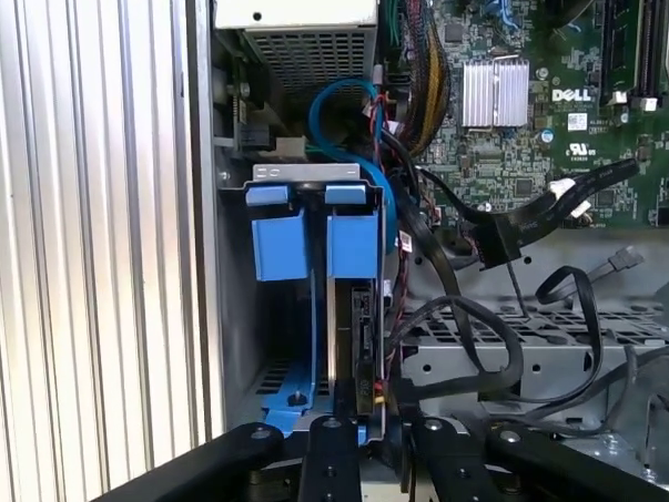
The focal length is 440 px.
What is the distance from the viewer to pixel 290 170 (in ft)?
0.593

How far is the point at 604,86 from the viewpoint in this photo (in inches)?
11.66

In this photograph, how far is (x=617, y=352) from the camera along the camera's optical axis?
23.3cm

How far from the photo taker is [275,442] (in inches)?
4.01

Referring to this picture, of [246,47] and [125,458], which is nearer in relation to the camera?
[246,47]

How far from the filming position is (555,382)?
0.239 m

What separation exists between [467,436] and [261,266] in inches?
4.28

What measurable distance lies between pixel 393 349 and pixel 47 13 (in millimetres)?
360

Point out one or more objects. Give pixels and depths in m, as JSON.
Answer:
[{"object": "disk", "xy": [354, 290], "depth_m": 0.190}]

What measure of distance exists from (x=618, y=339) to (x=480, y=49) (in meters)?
0.207

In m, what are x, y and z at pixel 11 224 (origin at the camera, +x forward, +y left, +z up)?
(0.353, 0.261, 0.021)

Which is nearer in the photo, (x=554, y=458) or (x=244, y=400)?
(x=554, y=458)

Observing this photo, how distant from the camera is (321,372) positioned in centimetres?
23.5

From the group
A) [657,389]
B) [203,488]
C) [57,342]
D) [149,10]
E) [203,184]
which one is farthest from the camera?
[57,342]

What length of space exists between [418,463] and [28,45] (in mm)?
408

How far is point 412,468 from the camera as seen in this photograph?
0.102m

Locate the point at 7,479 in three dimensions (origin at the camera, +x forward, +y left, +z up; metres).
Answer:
(0.374, 0.283, -0.198)

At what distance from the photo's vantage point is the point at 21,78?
0.342m
